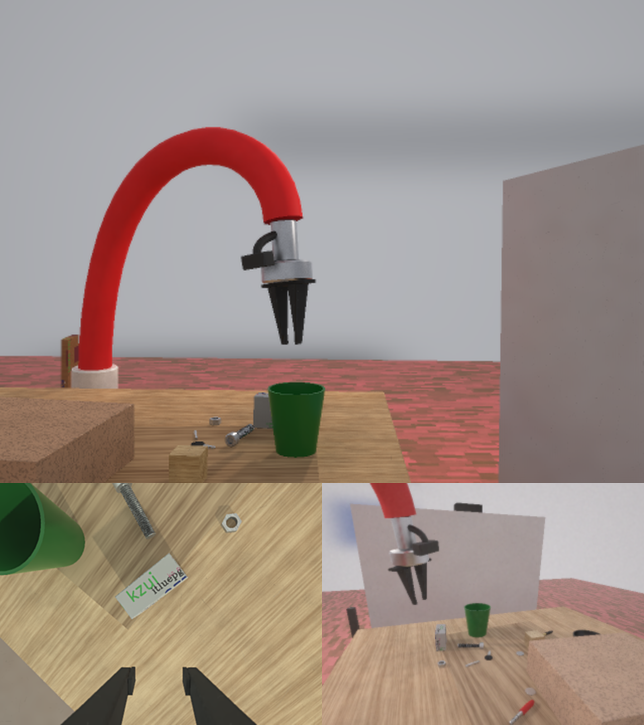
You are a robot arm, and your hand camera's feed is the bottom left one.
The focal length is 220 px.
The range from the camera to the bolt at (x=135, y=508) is 22.4 cm.
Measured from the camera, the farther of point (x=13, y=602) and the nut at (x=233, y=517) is point (x=13, y=602).
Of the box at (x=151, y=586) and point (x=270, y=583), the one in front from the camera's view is the box at (x=151, y=586).
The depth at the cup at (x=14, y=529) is 22.0 cm.
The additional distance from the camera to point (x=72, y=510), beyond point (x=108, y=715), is 17.5 cm.
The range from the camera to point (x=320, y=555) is 22.0 cm.
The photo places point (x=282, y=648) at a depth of 23.3 cm.
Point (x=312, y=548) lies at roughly 22.0 cm from the camera.
